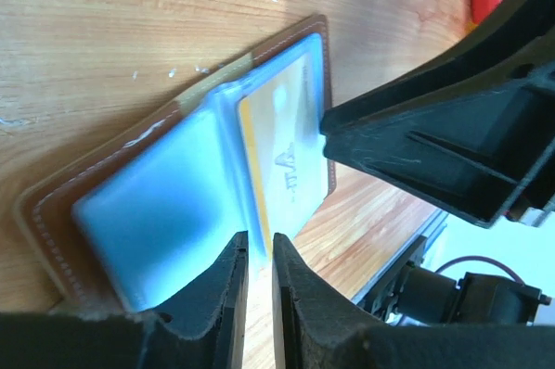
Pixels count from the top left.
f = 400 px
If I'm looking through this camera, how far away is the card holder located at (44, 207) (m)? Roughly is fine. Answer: about 0.11 m
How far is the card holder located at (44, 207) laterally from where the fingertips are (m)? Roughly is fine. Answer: left: 0.06 m
